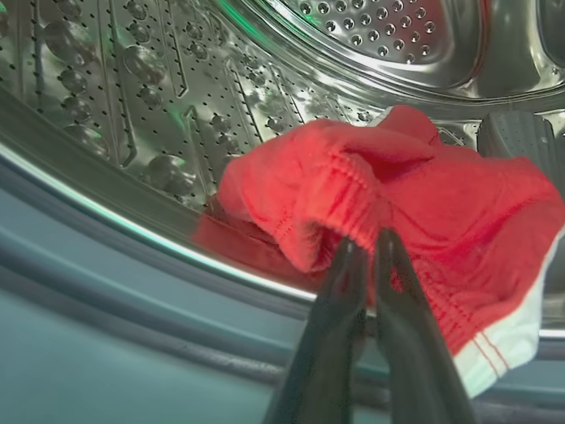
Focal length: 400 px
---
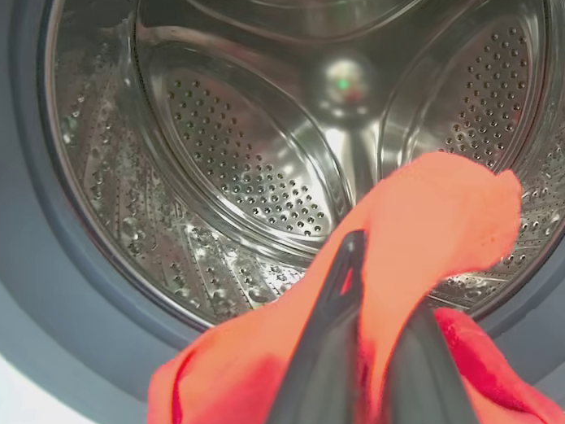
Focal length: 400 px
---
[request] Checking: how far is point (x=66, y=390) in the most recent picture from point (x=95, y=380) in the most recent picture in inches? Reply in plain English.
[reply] Somewhere around 0.7 inches.
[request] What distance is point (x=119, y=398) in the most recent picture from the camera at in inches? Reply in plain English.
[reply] Close to 9.5 inches.
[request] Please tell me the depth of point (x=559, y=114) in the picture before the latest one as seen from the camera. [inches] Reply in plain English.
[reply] Roughly 10.9 inches from the viewpoint.
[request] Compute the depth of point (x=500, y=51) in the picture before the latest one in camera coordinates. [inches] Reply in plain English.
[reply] 11.3 inches or so.
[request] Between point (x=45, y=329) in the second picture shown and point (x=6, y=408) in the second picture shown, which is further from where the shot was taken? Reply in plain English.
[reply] Point (x=45, y=329) in the second picture shown is deeper.
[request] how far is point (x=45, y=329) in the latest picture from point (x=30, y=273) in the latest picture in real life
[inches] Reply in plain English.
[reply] The distance is about 1.4 inches.
